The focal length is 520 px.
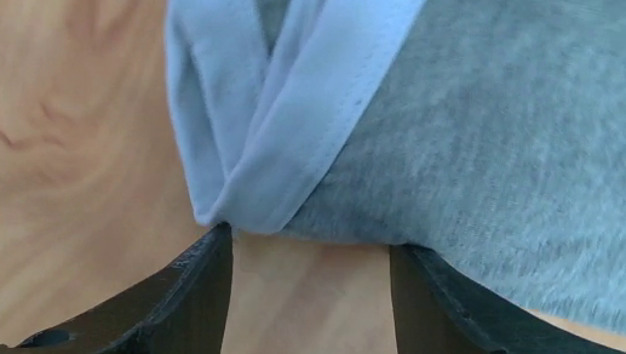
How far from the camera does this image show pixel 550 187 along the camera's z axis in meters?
0.134

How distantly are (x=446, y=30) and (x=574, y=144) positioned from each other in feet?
0.142

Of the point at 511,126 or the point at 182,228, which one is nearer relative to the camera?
the point at 511,126

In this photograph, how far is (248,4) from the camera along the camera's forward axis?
136 millimetres

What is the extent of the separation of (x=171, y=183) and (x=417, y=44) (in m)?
0.079

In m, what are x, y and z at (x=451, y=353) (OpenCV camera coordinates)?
(0.023, 0.029, 0.085)

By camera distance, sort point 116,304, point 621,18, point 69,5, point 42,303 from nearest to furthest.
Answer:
point 116,304 < point 621,18 < point 69,5 < point 42,303

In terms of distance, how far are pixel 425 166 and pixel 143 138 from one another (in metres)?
0.080

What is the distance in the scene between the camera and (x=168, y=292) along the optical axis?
95 mm

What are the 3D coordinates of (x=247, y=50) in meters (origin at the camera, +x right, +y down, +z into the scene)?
(-0.017, -0.034, 0.139)

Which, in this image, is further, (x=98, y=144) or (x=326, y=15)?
(x=98, y=144)

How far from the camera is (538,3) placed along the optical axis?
125mm

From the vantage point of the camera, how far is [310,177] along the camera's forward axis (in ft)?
0.473

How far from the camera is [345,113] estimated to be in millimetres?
139

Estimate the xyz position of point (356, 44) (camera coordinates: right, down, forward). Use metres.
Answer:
(0.011, -0.034, 0.133)

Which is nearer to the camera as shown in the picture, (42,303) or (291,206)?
(291,206)

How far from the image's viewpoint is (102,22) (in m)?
0.144

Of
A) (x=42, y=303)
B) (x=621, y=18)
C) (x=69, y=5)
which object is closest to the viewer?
(x=621, y=18)

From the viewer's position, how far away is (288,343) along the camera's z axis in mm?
163

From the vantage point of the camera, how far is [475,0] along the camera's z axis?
0.419 ft

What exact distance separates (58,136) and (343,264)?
92 mm

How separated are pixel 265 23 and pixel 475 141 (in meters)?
0.063
